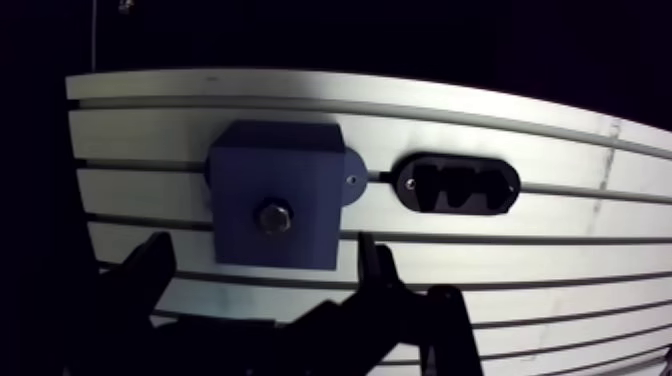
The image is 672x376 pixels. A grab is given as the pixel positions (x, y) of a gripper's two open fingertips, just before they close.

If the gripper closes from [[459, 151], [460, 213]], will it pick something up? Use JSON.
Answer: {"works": true}

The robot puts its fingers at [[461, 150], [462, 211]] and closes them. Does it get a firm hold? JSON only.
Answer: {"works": true}

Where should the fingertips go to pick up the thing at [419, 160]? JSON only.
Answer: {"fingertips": [[450, 137], [465, 223]]}

